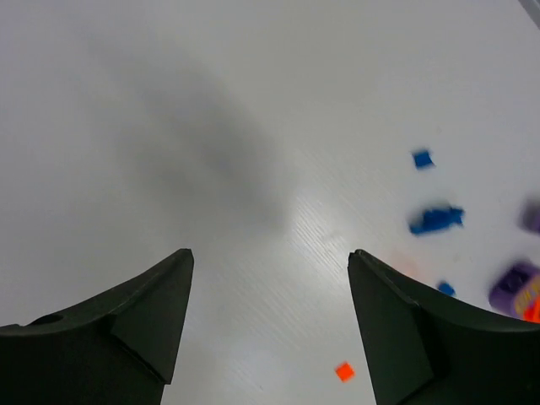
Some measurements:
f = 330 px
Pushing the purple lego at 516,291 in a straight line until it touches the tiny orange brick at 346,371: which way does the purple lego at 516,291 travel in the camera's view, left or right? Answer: left
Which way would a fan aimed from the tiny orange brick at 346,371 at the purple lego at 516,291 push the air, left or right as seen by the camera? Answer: right
